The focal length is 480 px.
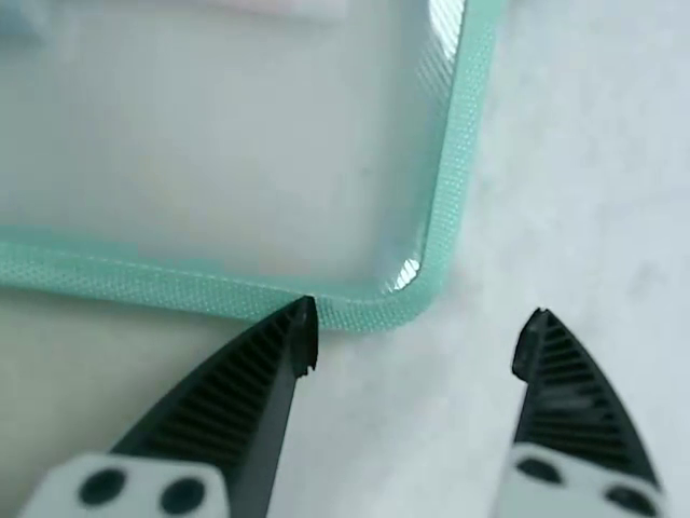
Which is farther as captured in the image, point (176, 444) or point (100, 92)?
point (100, 92)

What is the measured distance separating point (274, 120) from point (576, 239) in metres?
0.111

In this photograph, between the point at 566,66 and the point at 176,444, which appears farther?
the point at 566,66

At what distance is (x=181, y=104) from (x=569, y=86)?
0.438ft

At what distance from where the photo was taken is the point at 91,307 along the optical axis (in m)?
0.149

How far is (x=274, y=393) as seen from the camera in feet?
0.338

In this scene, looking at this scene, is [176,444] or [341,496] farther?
[341,496]

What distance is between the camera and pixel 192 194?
154mm

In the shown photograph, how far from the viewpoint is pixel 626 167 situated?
0.175 meters

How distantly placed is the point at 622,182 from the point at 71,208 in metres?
0.184

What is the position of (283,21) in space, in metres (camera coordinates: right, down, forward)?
(-0.024, -0.078, 0.160)

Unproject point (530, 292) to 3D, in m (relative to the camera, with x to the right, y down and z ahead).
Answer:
(0.059, 0.011, 0.165)

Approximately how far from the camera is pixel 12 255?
141 millimetres

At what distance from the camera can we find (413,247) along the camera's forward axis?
0.162m

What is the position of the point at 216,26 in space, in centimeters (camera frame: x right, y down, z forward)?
(-4.6, -7.5, 15.8)

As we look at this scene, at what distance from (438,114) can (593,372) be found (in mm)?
96

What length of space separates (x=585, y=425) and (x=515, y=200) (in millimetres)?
92

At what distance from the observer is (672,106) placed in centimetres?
17.9

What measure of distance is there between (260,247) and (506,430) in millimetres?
102

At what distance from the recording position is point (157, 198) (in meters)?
0.153

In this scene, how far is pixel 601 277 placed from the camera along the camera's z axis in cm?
16.9
